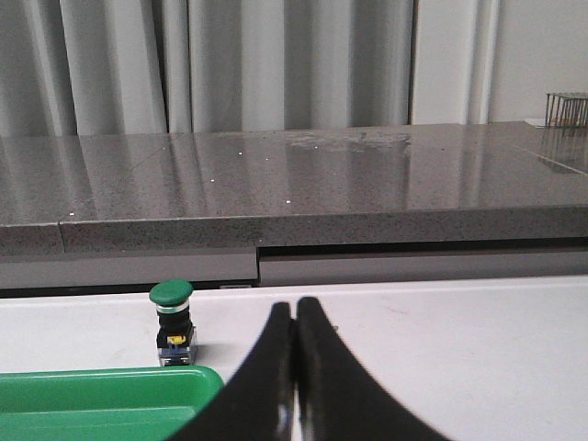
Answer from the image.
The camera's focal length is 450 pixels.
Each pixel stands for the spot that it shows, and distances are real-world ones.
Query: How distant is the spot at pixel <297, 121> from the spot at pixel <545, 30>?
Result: 23.6 in.
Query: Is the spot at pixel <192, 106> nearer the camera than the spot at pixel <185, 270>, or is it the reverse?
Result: The spot at pixel <185, 270>.
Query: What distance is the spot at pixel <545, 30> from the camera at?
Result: 40.6 in.
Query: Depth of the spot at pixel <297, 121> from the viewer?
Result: 45.1 in.
